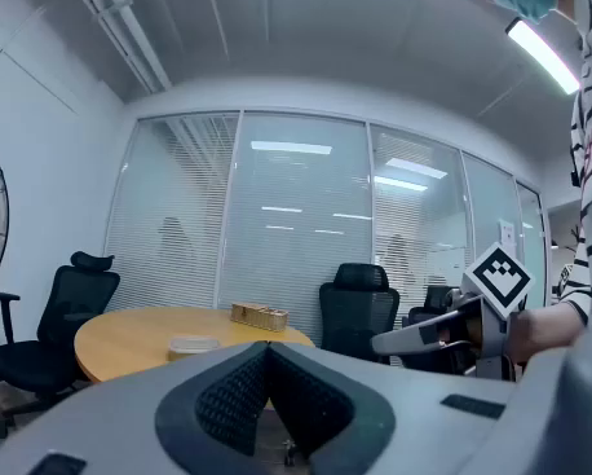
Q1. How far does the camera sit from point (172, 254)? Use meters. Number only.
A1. 1.33

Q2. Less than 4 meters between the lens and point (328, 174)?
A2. Yes

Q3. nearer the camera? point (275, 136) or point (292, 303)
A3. point (292, 303)

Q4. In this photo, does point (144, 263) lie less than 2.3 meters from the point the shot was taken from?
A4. Yes

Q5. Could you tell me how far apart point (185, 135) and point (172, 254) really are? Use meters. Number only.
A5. 1.12

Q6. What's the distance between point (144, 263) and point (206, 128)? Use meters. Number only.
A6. 1.32

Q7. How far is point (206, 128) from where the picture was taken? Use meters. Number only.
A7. 1.56

